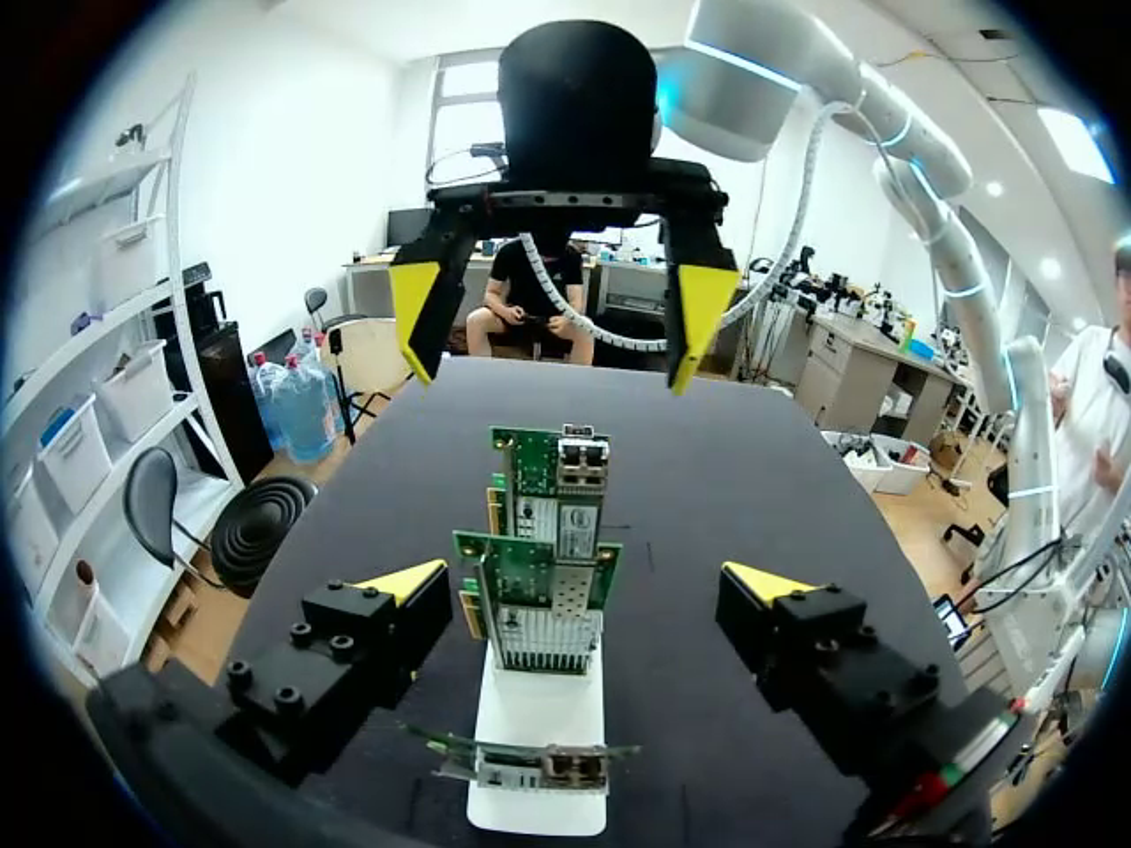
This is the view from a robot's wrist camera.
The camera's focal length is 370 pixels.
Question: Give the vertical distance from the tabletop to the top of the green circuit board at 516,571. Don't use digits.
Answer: fourteen centimetres

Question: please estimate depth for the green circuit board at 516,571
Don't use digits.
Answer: fourteen centimetres

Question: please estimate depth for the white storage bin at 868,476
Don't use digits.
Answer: one hundred forty-six centimetres

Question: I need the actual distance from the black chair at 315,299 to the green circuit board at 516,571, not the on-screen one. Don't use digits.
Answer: two hundred forty-five centimetres

